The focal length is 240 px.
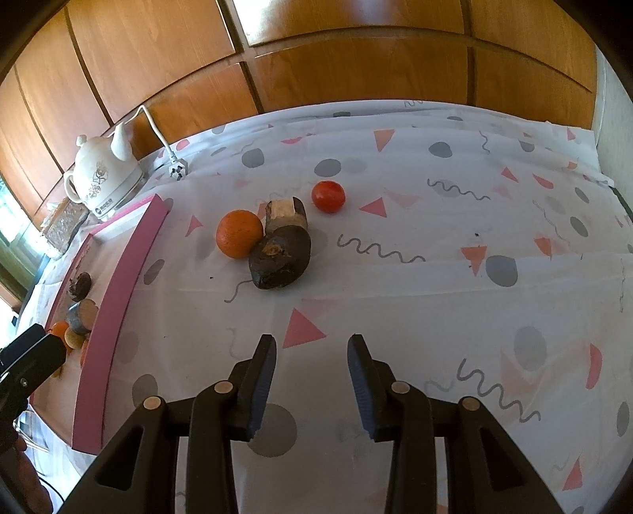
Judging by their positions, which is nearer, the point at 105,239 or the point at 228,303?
the point at 228,303

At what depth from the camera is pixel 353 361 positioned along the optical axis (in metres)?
0.101

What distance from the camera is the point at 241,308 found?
0.545 feet

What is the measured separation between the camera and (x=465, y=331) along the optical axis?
4.90 inches

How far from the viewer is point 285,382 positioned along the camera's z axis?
0.426 ft

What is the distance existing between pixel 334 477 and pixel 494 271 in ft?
0.558

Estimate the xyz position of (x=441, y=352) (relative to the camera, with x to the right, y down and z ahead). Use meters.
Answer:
(0.076, 0.045, 0.121)

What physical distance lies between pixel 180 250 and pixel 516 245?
1.016 ft

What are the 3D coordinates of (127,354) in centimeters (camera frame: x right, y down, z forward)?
(-15.7, 6.8, 15.8)

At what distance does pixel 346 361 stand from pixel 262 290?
7.9 cm

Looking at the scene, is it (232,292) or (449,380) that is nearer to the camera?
(449,380)

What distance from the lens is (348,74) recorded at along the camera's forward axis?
0.977 ft

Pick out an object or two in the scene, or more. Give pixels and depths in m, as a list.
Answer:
- worktop (435,276): 0.152 m
- orange (239,233): 0.177 m

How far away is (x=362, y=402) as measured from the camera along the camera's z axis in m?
0.079

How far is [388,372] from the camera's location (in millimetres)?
87

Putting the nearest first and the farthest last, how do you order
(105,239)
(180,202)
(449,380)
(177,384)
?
(449,380) < (177,384) < (180,202) < (105,239)

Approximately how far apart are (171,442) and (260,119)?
45.6cm

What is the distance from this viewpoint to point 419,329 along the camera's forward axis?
13.4cm
